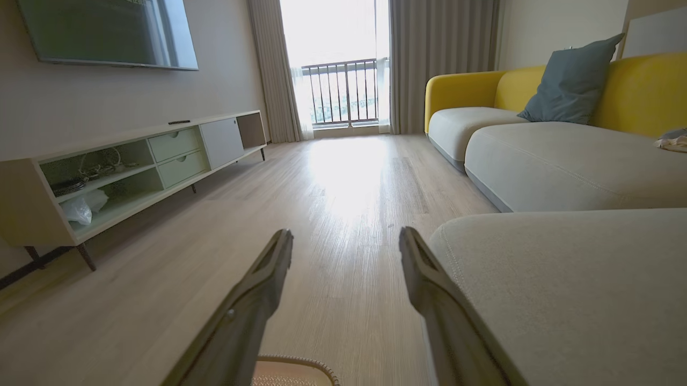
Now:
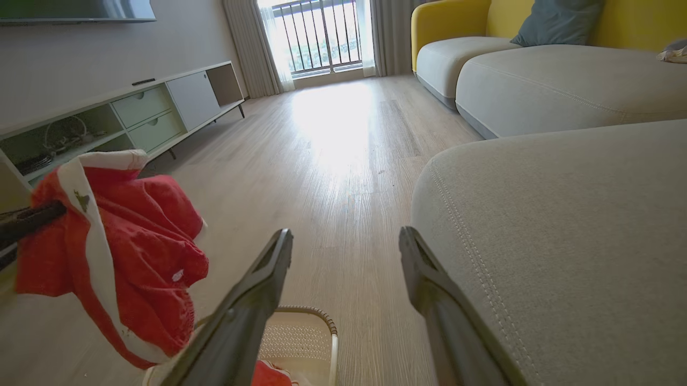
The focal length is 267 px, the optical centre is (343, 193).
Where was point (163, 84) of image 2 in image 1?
[197, 126]
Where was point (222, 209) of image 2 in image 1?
[234, 248]
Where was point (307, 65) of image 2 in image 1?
[327, 118]
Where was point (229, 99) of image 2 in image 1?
[253, 143]
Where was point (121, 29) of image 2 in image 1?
[167, 75]
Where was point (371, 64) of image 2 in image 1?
[386, 123]
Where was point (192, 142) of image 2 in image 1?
[214, 179]
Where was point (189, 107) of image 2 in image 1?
[216, 148]
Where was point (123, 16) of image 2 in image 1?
[169, 65]
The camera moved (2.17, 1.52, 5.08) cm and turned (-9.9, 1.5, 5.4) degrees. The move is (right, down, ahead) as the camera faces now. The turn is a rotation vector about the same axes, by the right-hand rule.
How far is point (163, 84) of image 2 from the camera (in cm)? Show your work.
In image 1: (197, 126)
Lens distortion: small
Without the rotation = (197, 126) rotated by (9.9, -1.5, -5.4) degrees = (171, 89)
Shift in x = 171 - 163 = 8 px, too small to triangulate
Estimated depth ≈ 151.9 cm
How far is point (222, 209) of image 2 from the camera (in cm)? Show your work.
In image 1: (234, 248)
Lens distortion: small
Without the rotation = (234, 248) rotated by (9.9, -1.5, -5.4) degrees = (232, 212)
Shift in x = 232 - 222 = 10 px
Pixels from centre = 232 - 343 = -111 px
Depth = (focal length · move right - pixels from centre · move ahead) / shift = (267 · 2.17 - (-111) · 5.08) / 10 = (579.39 - (-563.88)) / 10 = 1143.27 / 10 = 114.3 cm
